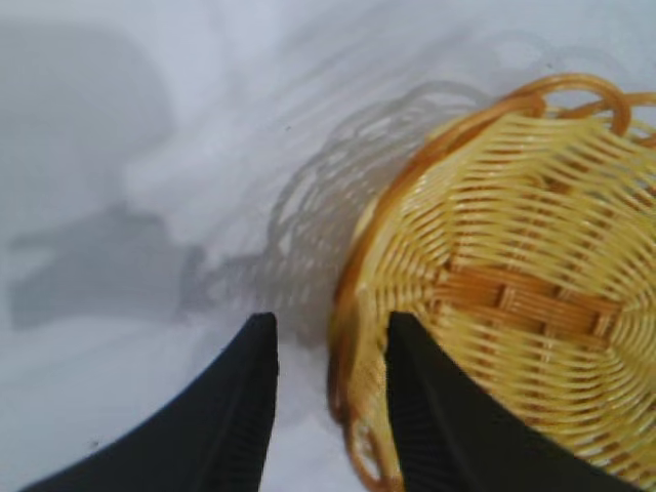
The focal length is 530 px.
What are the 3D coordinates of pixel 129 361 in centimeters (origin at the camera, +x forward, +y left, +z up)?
(16.1, 6.2, -3.9)

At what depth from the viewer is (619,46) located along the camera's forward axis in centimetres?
19.0

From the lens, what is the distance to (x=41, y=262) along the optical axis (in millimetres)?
150

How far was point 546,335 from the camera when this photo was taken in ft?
0.561

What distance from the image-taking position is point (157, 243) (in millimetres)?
158

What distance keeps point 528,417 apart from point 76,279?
146mm

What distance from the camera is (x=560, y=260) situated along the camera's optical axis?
0.549 ft

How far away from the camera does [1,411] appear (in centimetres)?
15.4

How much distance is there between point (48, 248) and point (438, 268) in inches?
4.40

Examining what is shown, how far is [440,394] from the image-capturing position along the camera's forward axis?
0.087 metres

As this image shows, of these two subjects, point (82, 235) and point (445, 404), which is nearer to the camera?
point (445, 404)

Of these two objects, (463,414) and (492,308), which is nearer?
(463,414)

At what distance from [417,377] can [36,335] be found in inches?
4.56

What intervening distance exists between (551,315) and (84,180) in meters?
0.147

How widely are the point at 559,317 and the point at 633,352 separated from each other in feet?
0.105

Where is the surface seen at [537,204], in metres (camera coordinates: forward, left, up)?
(0.162, -0.062, 0.009)

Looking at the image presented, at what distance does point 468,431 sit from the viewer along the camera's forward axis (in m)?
0.076

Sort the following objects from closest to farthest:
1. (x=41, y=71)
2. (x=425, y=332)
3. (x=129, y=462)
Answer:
(x=129, y=462)
(x=425, y=332)
(x=41, y=71)

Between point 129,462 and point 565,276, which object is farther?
point 565,276

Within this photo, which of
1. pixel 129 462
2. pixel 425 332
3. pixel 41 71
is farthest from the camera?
pixel 41 71

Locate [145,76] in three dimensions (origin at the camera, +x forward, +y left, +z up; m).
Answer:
(0.151, 0.054, 0.044)

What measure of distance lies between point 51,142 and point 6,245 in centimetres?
3.1

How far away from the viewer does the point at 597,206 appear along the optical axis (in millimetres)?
167
